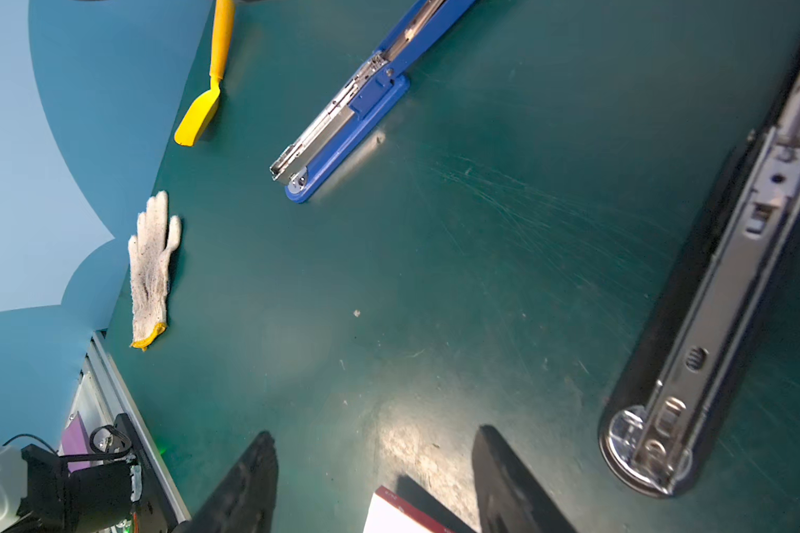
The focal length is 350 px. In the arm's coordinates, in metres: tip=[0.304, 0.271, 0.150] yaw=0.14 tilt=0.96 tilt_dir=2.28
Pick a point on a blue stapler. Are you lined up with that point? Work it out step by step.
Blue stapler: pixel (373, 90)
Going straight down, the gripper lands at: (512, 401)
Error right in the image: about -0.074 m
Error up in the image: about 0.213 m
Image right, in the arm's axes = (cos(yaw), sin(yaw)) = (cos(0.14), sin(0.14)) = (0.990, 0.140)
Image up, in the arm's axes = (-sin(yaw), cos(yaw)) = (-0.140, 0.990)
Move = error right * image right + error up * image up = -0.074 * (0.990, 0.140) + 0.213 * (-0.140, 0.990) = (-0.103, 0.201) m
Target = tip + move = (0.304, 0.271) + (-0.103, 0.201) = (0.201, 0.472) m
Distance to move = sqrt((-0.103)^2 + 0.201^2) = 0.226 m
Lined up (within 0.02 m)? 0.226 >= 0.02, so no
